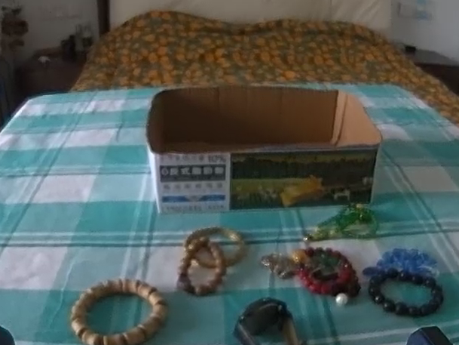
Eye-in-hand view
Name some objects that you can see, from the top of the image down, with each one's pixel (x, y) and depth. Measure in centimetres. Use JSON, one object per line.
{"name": "open cardboard box", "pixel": [218, 148], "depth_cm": 72.4}
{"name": "green bracelet", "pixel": [357, 220], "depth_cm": 53.4}
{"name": "red bead bracelet", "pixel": [328, 272], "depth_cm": 45.1}

